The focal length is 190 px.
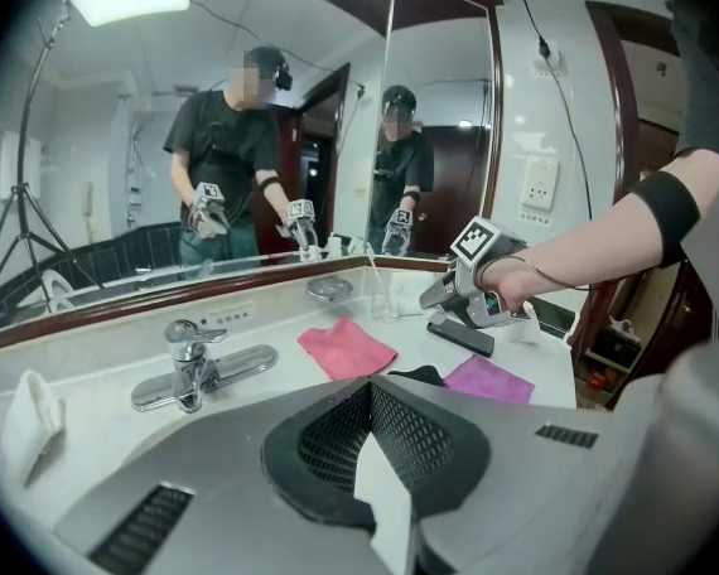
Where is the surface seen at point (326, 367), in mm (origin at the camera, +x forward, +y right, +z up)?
(318, -59, -140)

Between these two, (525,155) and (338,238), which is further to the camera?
(338,238)

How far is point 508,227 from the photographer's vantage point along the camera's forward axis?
465 mm

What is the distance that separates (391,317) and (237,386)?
1.192 ft

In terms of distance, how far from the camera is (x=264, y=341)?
0.367m

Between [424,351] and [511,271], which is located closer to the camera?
[511,271]

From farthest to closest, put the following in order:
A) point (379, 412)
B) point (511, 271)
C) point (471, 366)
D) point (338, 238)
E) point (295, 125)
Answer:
1. point (295, 125)
2. point (338, 238)
3. point (471, 366)
4. point (511, 271)
5. point (379, 412)

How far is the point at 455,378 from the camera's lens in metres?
0.296

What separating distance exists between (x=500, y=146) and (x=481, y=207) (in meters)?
0.206

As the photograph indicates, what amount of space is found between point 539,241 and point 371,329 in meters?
0.537

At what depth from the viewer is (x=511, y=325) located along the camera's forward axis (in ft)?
1.317

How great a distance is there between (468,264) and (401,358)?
22.0 cm

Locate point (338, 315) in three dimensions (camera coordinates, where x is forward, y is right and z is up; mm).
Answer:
(484, -53, -73)

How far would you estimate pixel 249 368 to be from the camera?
296mm

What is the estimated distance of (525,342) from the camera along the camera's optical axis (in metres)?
0.399

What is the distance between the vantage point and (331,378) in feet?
0.971

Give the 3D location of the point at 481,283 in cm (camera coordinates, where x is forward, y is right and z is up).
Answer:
(24.0, 17.2, 0.5)

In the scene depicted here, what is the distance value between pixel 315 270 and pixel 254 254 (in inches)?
25.88

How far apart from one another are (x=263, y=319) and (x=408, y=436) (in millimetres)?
398

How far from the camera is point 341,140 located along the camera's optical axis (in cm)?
89.1

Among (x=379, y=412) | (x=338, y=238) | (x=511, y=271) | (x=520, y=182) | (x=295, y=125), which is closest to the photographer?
(x=379, y=412)

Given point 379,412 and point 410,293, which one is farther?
point 410,293

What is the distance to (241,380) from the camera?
10.79 inches
